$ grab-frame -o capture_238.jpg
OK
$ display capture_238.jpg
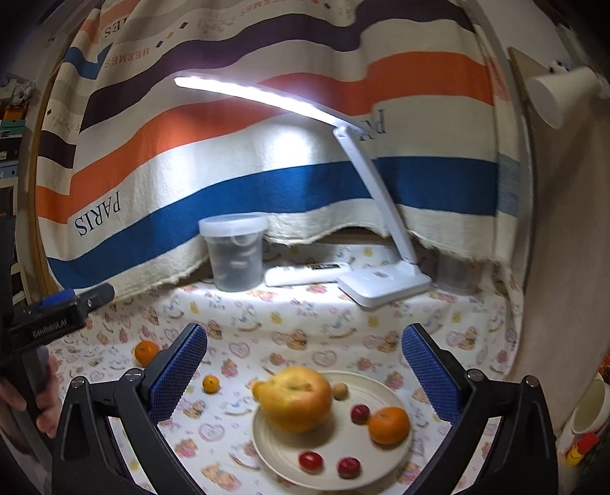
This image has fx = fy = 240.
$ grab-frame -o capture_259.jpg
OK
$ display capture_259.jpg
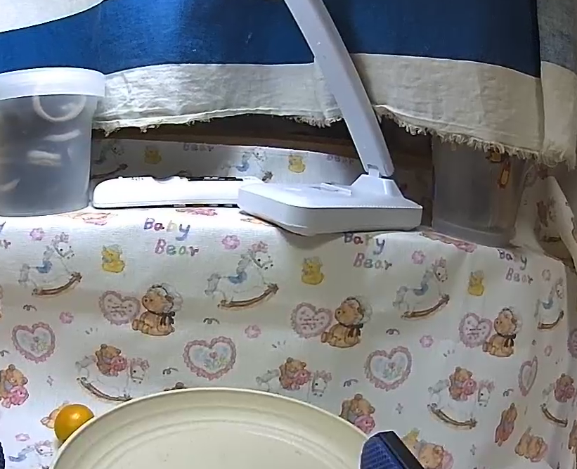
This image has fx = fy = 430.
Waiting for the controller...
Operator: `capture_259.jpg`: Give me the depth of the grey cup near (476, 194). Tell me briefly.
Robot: About 31.5cm from the camera.
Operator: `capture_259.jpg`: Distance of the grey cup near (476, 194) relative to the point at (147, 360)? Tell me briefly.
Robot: 27.4cm
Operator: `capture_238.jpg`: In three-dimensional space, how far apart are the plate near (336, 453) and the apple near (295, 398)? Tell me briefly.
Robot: Roughly 9.0cm in a straight line.
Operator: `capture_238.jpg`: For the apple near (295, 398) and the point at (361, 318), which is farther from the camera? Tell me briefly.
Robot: The point at (361, 318), by depth.
